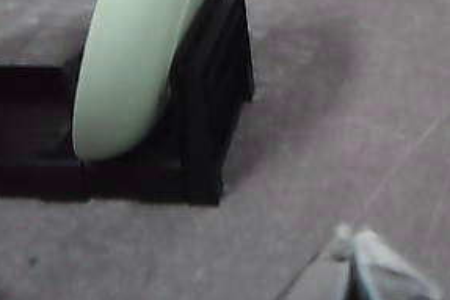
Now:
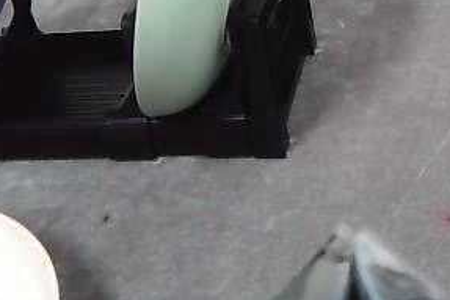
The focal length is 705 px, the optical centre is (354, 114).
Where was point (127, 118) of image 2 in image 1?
[61, 160]
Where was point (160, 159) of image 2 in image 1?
[91, 201]
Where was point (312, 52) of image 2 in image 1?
[250, 99]
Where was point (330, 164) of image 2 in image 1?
[262, 214]
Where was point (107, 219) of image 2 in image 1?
[34, 262]
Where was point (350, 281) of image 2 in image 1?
on the gripper
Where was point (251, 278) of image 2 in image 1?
out of view
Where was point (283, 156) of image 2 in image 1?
[216, 204]
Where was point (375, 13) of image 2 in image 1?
[313, 63]
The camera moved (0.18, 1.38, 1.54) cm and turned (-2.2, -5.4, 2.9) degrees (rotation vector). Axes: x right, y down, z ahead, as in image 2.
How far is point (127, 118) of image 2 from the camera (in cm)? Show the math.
Match in image 1: (61, 160)
Lens distortion: small
Without the rotation = (61, 160) rotated by (2.2, 5.4, -2.9) degrees = (139, 144)
Shift in y = 144 - 118 = 26 px
Pixels from centre = 144 - 114 = 30 px
Depth = (focal length * move down - pixels from centre * move ahead) / shift = (705 * 1.38 - 30 * 1.54) / 26 = (972.9 - 46.2) / 26 = 926.7 / 26 = 35.6 cm
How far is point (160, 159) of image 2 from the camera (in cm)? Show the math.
Match in image 1: (91, 201)
Lens distortion: small
Without the rotation = (91, 201) rotated by (2.2, 5.4, -2.9) degrees = (169, 183)
Shift in y = 183 - 159 = 24 px
Pixels from centre = 183 - 114 = 69 px
Depth = (focal length * move down - pixels from centre * move ahead) / shift = (705 * 1.38 - 69 * 1.54) / 24 = (972.9 - 106.26) / 24 = 866.64 / 24 = 36.1 cm
